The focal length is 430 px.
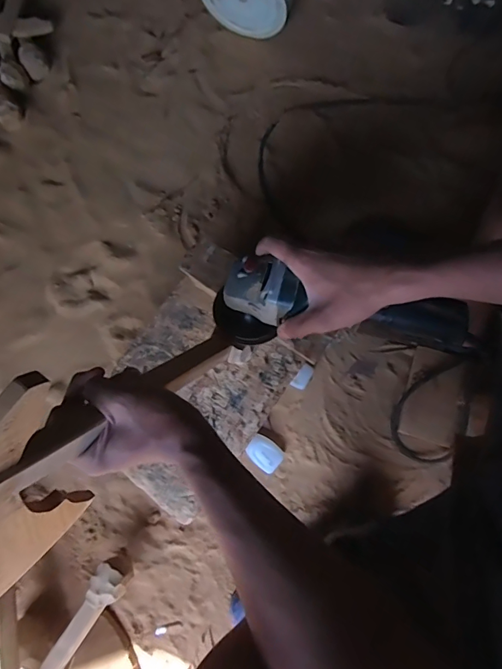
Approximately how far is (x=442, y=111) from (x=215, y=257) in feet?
1.834

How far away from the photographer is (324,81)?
81.9cm

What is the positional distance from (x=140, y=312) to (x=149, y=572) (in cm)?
42.4

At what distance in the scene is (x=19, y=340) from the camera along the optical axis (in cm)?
78.0

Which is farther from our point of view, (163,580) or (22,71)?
(22,71)

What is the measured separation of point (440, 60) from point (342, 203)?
0.354m

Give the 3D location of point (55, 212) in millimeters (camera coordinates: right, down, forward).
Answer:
(-368, -232, 801)

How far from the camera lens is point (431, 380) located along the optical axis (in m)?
0.694

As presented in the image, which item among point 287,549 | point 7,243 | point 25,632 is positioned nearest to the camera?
point 287,549

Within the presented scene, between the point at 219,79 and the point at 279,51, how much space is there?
0.137 meters

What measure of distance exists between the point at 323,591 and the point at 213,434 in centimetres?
14.8

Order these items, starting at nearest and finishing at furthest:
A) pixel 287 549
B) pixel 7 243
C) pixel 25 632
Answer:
pixel 287 549, pixel 25 632, pixel 7 243

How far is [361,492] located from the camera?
69.5 cm

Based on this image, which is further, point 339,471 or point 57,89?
point 57,89

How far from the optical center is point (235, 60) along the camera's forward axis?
827 millimetres

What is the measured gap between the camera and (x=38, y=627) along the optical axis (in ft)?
2.220

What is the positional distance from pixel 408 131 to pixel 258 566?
0.785 m

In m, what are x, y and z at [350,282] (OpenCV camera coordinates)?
(0.091, -0.048, 0.383)

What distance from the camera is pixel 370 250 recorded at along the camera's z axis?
2.524 ft

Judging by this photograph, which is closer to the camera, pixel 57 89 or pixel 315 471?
pixel 315 471

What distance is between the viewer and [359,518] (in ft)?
2.235

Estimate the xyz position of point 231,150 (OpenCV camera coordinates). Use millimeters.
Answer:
(-36, -357, 807)

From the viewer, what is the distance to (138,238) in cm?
78.6
